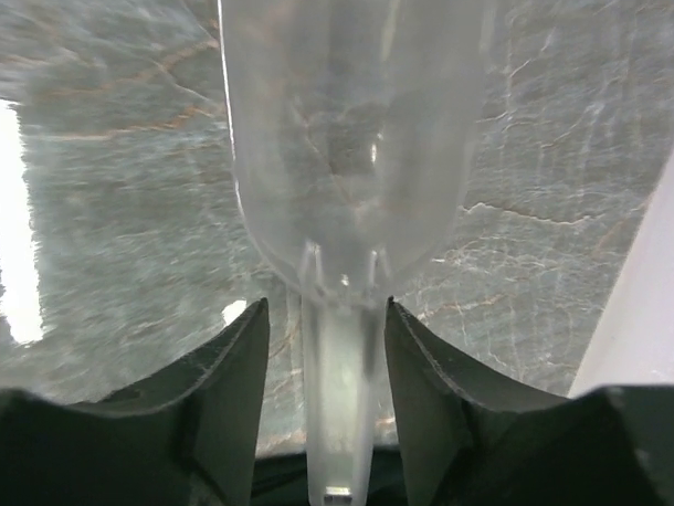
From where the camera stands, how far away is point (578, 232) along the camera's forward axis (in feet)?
0.59

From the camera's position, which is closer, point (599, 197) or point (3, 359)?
point (3, 359)

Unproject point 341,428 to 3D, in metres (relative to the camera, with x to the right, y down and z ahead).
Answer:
(0.002, 0.077, 0.188)

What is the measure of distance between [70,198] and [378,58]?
10.8 centimetres

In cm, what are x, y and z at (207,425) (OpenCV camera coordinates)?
(-2.3, 3.0, 7.5)

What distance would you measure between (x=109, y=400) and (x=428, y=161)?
0.12 metres

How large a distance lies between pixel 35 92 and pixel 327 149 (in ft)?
0.29

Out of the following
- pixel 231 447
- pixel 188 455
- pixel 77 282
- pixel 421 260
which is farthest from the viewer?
pixel 421 260

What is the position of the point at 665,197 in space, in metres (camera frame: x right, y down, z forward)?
(0.139, -0.024, 0.182)

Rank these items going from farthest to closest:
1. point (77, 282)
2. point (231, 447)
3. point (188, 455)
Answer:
point (77, 282)
point (231, 447)
point (188, 455)

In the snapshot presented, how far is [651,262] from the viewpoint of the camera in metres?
0.19

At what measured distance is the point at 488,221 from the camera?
169 millimetres

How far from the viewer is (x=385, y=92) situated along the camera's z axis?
0.468 ft

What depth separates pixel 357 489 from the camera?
0.20 metres

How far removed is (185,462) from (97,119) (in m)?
0.11

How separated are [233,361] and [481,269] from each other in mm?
117

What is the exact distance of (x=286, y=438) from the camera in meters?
0.19

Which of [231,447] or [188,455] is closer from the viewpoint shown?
[188,455]

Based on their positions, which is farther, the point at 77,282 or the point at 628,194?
the point at 628,194

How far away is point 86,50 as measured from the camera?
0.399ft

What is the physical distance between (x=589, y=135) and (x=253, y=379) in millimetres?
151

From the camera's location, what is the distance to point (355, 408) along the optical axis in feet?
0.61

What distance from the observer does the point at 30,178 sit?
0.13m
